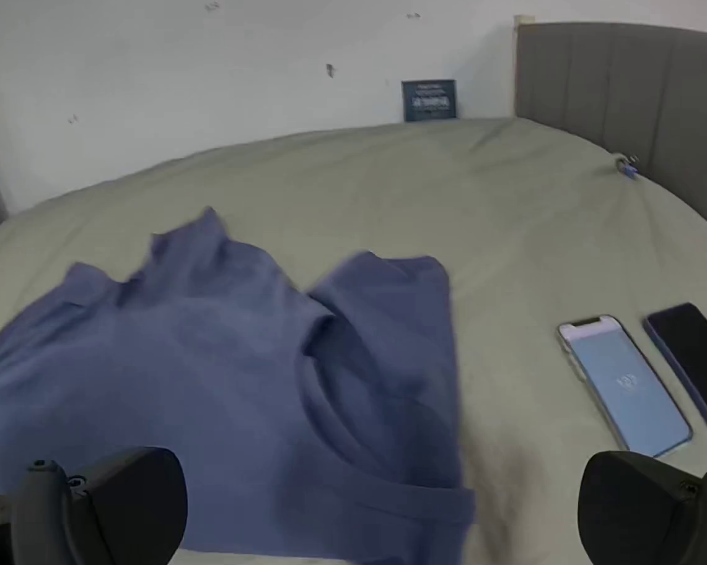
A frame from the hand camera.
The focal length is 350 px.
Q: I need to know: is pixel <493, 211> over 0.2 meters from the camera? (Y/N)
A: Y
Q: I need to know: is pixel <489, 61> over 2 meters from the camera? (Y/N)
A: N
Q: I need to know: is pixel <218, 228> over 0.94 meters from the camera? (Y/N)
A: N
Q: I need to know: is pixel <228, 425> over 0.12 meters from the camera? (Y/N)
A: Y
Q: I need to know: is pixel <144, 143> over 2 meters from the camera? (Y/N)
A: N
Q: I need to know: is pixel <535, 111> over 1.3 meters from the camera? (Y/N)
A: N
